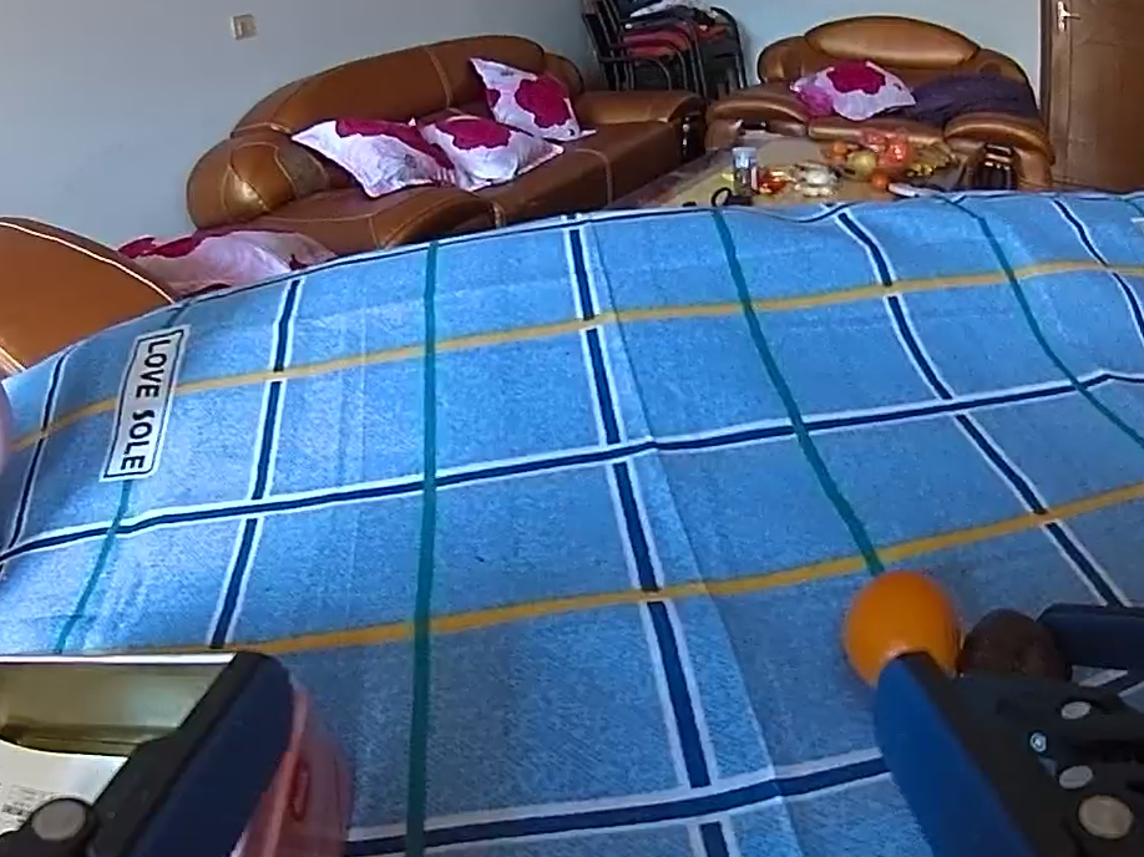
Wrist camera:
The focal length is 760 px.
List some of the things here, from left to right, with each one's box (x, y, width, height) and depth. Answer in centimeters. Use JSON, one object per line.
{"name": "pink and white pillow", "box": [118, 227, 217, 71], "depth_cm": 129.2}
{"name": "brown leather sofa", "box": [187, 36, 517, 218], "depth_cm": 208.6}
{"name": "pink and white pillow", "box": [292, 120, 168, 78], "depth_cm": 205.9}
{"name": "pink and white pillow", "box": [420, 115, 141, 76], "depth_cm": 236.5}
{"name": "pink and white pillow", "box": [472, 60, 110, 82], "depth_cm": 284.3}
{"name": "brown leather sofa", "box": [707, 16, 347, 173], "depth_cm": 305.0}
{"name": "pink and white pillow", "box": [790, 61, 125, 59], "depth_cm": 289.7}
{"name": "orange fruit", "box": [841, 569, 121, 116], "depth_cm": 19.7}

